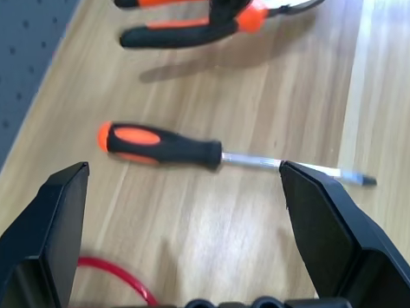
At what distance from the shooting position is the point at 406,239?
0.203 metres

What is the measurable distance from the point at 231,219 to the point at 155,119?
3.83 inches

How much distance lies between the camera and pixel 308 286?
19.8 centimetres

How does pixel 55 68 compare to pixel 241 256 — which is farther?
pixel 55 68

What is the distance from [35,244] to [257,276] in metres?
0.154

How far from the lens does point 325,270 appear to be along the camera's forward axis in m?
0.098

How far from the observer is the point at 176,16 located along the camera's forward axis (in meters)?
0.293

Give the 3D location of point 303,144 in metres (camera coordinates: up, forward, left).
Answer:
(0.006, 0.234, -0.065)

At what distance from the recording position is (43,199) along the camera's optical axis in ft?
0.306

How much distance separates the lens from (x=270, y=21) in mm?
280

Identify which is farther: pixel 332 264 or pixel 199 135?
pixel 199 135

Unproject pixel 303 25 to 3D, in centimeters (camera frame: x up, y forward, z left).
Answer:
(9.9, 27.4, -7.6)

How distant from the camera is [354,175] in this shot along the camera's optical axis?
0.725 feet

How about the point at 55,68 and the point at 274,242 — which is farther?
the point at 55,68

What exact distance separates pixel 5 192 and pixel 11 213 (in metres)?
0.018

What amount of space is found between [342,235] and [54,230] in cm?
7.4

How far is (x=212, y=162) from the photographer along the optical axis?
0.229 metres

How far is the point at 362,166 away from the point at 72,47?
252 mm

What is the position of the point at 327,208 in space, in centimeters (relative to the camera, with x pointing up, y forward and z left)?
(-1.5, 10.0, -3.5)

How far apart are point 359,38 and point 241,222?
0.533ft

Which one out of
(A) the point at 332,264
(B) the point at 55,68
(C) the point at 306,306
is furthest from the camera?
(B) the point at 55,68

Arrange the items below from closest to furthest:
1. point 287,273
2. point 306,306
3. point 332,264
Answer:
point 306,306
point 332,264
point 287,273

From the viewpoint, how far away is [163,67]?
0.280 meters
